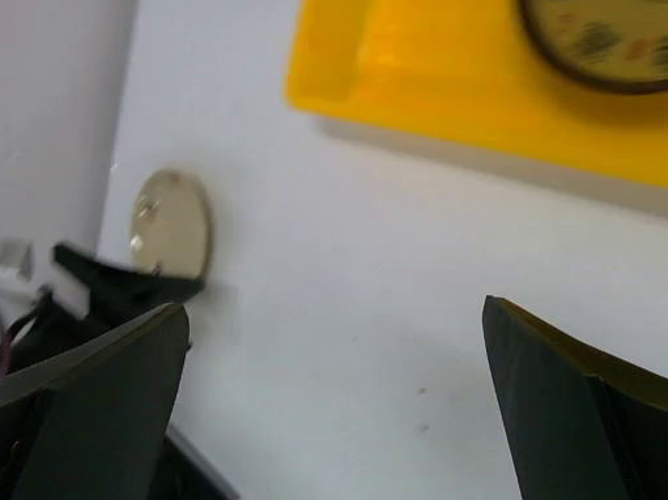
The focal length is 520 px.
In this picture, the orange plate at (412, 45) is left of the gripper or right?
Pretty sure it's right.
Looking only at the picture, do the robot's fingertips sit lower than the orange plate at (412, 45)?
Yes.
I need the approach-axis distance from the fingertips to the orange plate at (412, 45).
Still 0.272 meters.
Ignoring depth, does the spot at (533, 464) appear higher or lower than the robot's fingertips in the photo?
In the photo, the spot at (533, 464) appears lower than the robot's fingertips.
